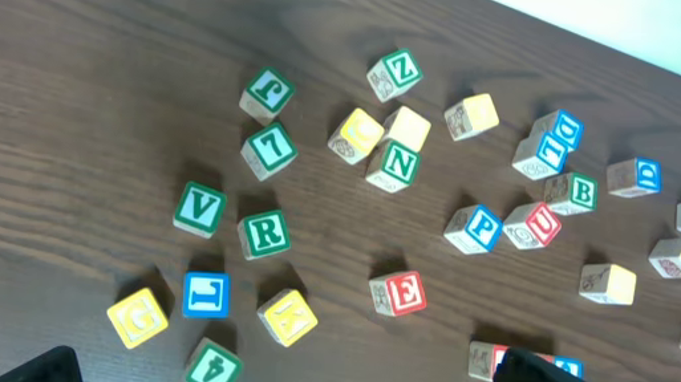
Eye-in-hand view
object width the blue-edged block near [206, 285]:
3.1cm
